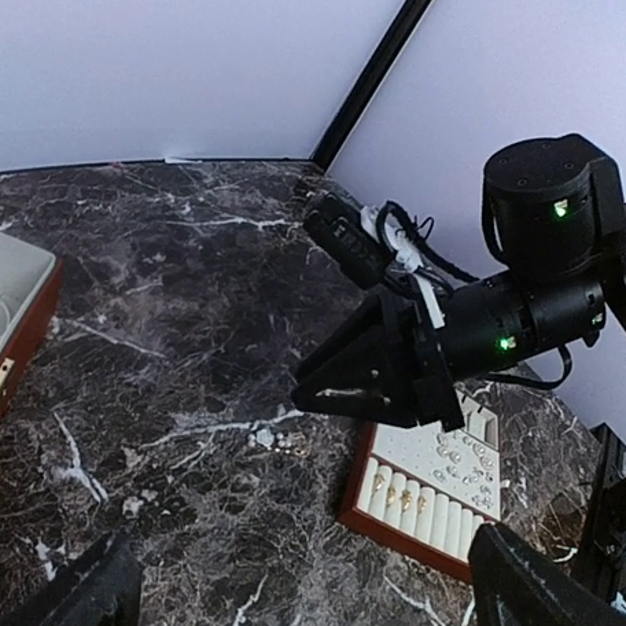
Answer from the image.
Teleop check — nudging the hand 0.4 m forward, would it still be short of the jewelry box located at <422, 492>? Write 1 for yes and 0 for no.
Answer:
0
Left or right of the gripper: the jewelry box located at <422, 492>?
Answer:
right
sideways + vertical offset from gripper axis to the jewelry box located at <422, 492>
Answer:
right 0.101 m; down 0.200 m
